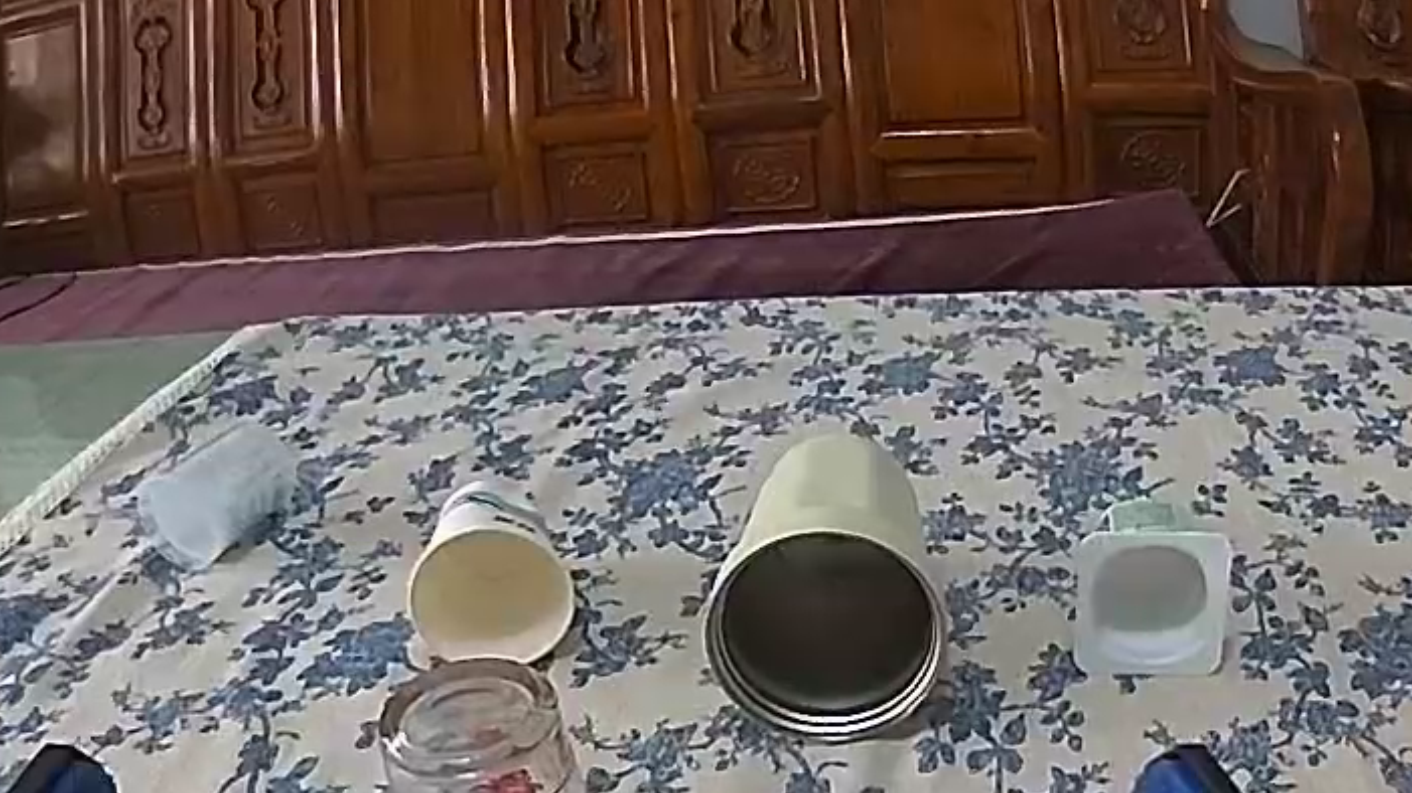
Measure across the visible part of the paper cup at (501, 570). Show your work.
True span ~ 6.7 cm
Edges: (414, 567), (567, 574)
Span in pixels = sqrt((567 - 414)**2 + (574 - 567)**2) = 153 px
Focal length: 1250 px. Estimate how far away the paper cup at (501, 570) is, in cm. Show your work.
Distance from the camera = focal length * true span / span in pixels = 1250 * 6.7 / 153 = 54.7 cm
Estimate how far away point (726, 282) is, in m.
1.336
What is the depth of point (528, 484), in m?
0.714
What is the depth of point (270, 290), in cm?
156.5
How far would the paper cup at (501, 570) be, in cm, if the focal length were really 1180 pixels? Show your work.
Distance from the camera = focal length * true span / span in pixels = 1180 * 6.7 / 153 = 51.7 cm
